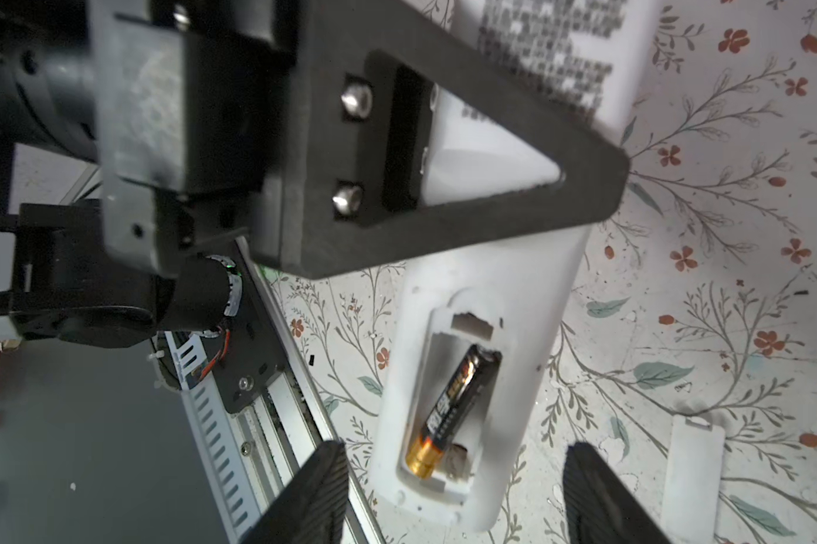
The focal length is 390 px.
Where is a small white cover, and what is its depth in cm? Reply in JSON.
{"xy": [693, 482], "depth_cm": 21.0}
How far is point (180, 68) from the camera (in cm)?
6.8
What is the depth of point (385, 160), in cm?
10.0
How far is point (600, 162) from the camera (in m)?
0.09
